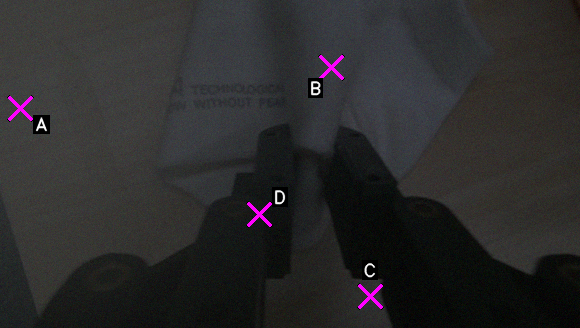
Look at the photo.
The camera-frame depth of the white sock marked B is 93 millimetres.
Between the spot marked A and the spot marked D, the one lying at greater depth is the spot marked A.
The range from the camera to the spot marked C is 113 millimetres.
